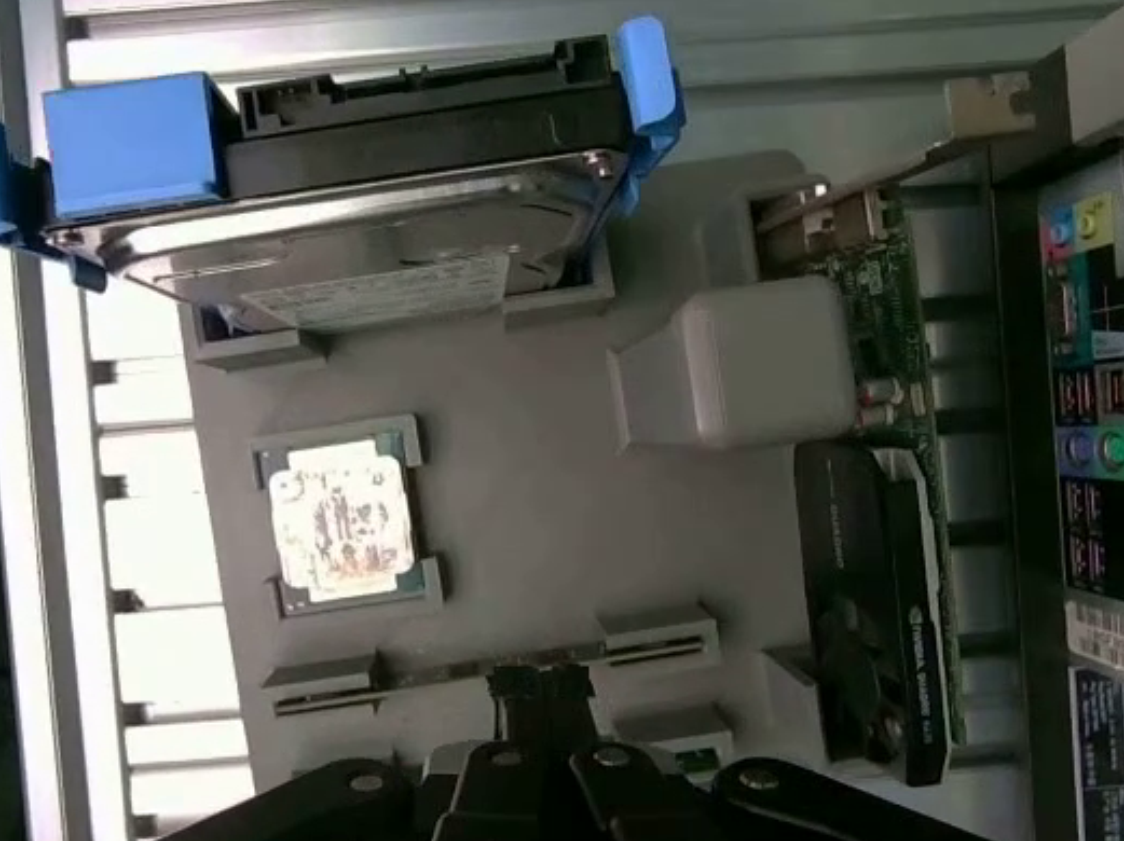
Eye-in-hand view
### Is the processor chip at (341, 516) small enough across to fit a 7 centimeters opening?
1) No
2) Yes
2)

